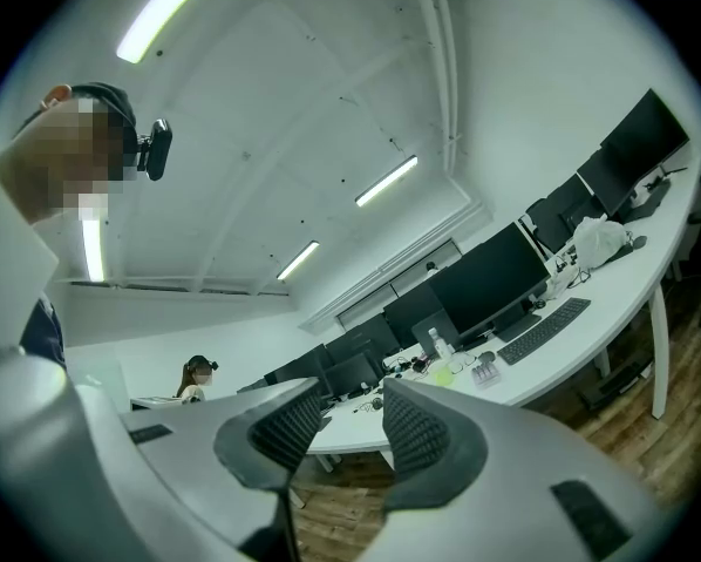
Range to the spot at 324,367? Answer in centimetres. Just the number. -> 140.0
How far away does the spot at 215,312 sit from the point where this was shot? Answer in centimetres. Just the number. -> 302.7
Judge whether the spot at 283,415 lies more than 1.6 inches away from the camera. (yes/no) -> yes
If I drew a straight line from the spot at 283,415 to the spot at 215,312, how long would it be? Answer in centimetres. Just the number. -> 404.8
